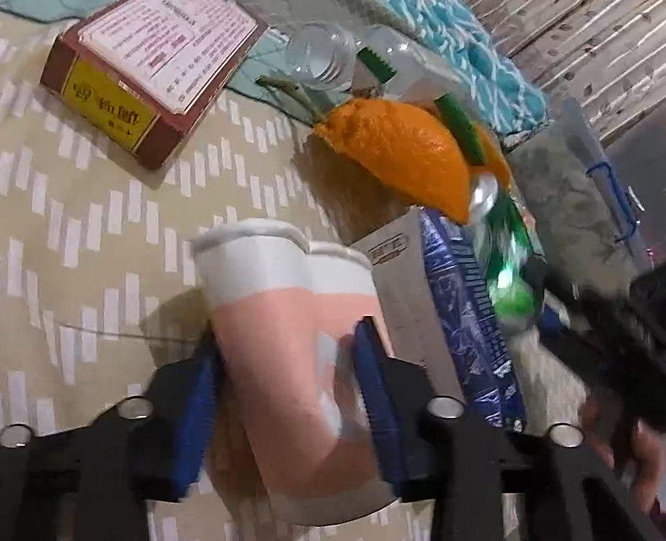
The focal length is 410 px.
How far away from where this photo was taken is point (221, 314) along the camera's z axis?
101 millimetres

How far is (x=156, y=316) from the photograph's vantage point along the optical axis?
12.0 cm

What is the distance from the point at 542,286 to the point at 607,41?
1419 mm

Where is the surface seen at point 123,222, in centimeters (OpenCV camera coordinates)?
(-6.8, -1.5, 12.2)

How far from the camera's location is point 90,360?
3.90 inches

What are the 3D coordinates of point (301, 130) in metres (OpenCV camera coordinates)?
(-0.017, -0.078, 0.220)

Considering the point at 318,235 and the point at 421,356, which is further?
the point at 318,235

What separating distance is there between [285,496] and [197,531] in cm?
3.3

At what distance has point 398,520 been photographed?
164 mm

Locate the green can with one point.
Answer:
[503,266]

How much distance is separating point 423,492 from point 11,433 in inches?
3.19

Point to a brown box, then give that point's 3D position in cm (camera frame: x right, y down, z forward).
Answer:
(154,64), at (-6.2, -7.2, 12.2)

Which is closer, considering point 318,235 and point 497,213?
point 318,235

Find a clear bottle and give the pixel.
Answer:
(321,57)

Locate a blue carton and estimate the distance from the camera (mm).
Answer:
(463, 312), 162 mm

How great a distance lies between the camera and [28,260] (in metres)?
0.09

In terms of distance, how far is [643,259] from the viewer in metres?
0.60

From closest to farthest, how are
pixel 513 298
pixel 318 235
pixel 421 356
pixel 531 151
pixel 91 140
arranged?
pixel 91 140 < pixel 421 356 < pixel 318 235 < pixel 513 298 < pixel 531 151

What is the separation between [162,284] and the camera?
12.6 centimetres

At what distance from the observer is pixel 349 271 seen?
12.7 cm

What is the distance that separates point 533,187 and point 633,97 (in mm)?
796
